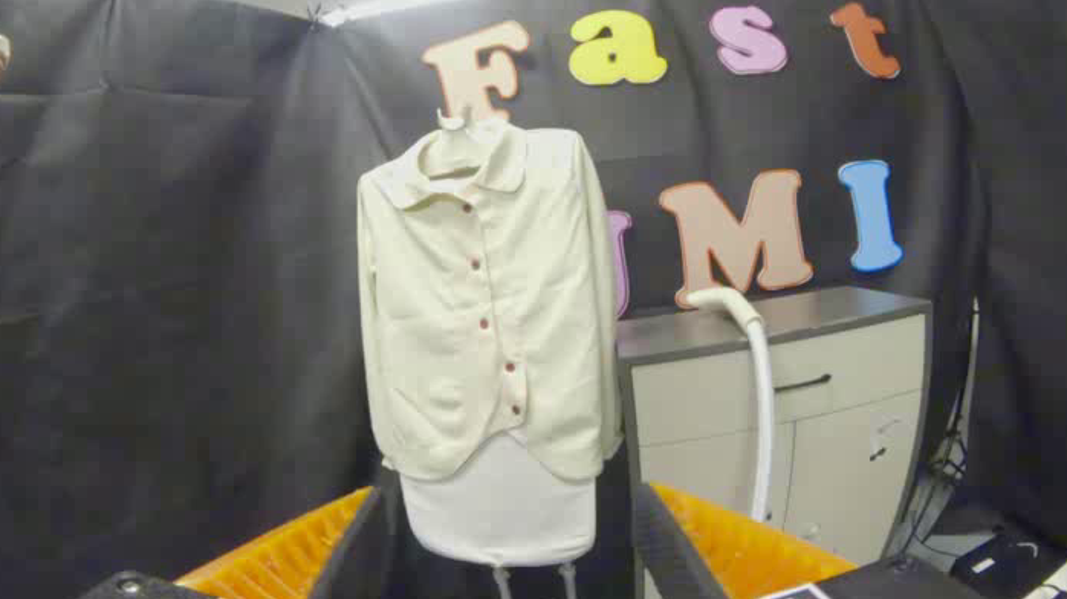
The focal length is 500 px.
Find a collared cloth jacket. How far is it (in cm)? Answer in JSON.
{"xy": [485, 242], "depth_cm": 77.1}
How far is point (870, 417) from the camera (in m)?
0.655
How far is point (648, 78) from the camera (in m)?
1.039
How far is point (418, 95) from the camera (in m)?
1.102
